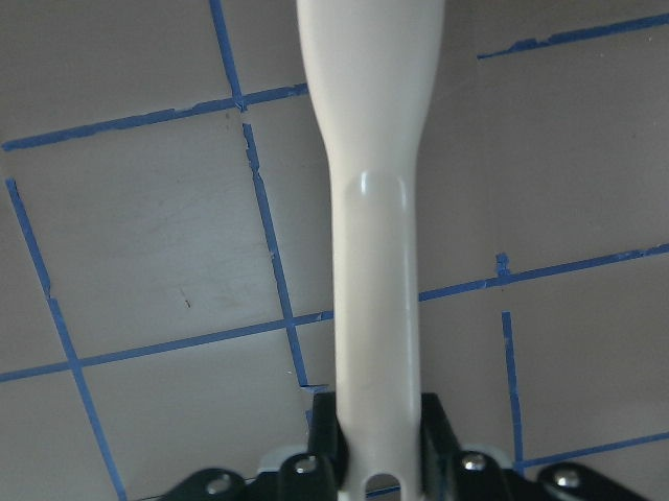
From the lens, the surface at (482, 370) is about 56.5 cm away.
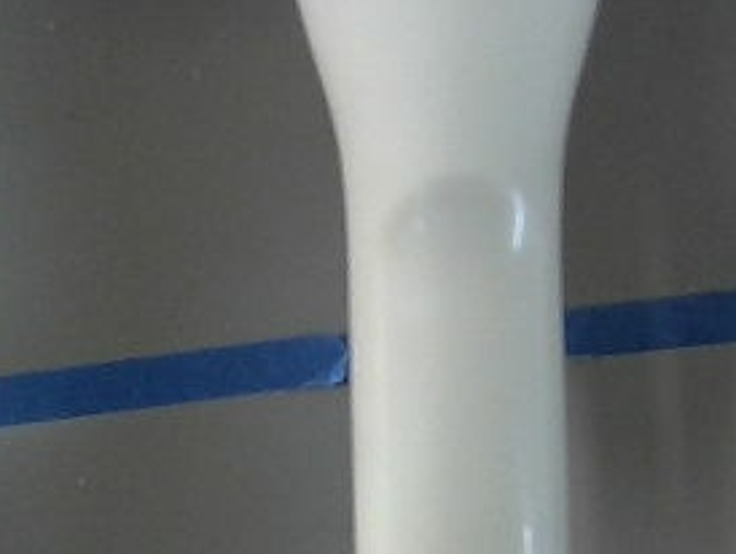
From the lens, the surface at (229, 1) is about 21.0 cm away.
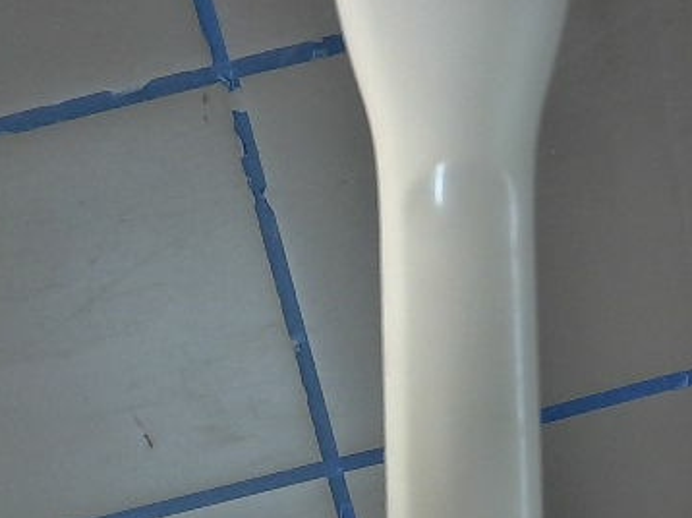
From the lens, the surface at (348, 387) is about 53.0 cm away.
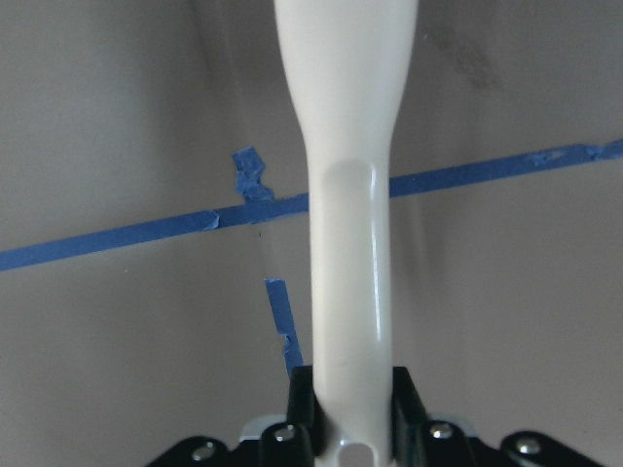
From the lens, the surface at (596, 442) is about 27.6 cm away.
